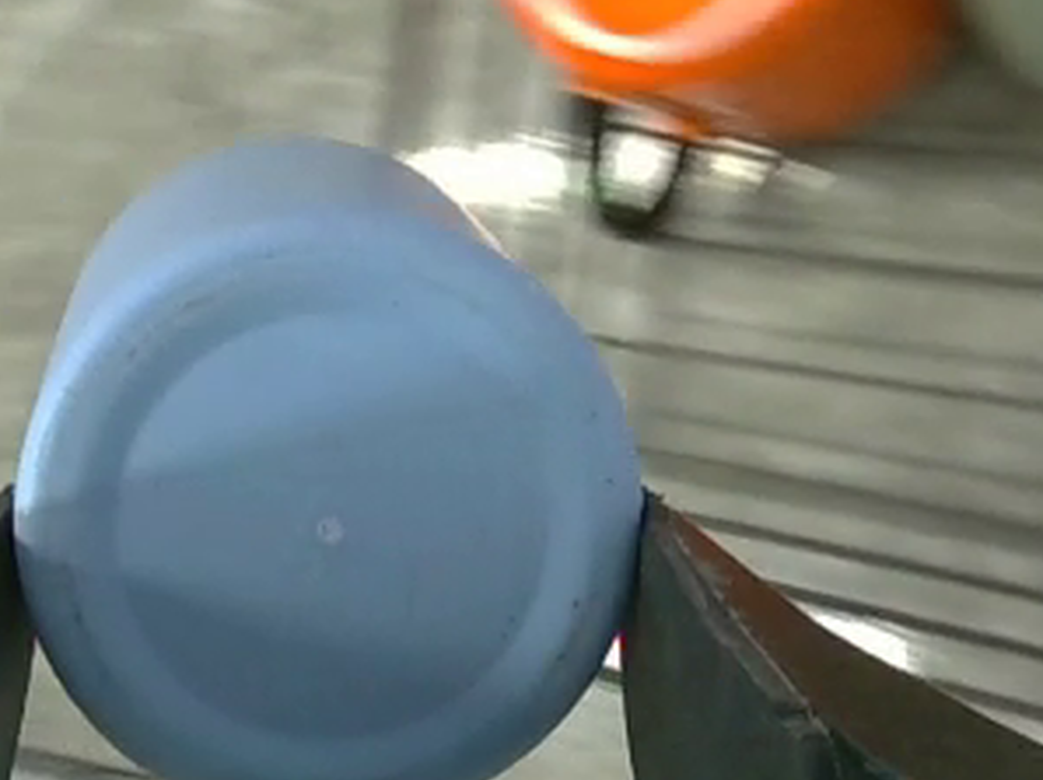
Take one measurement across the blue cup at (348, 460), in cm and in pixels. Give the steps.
Actual size ≈ 6.0 cm
Edges: (95, 726), (525, 275)
Apparent size = √((525 - 95)² + (726 - 275)²) = 623 px
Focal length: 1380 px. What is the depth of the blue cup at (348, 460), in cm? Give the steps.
Distance from the camera = focal length × actual size / apparent size = 1380 × 6.0 / 623 = 13.3 cm
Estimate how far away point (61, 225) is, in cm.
54.7
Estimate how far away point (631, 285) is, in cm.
41.4
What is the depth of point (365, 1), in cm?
46.4
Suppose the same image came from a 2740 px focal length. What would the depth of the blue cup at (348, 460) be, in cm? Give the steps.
Distance from the camera = focal length × actual size / apparent size = 2740 × 6.0 / 623 = 26.4 cm
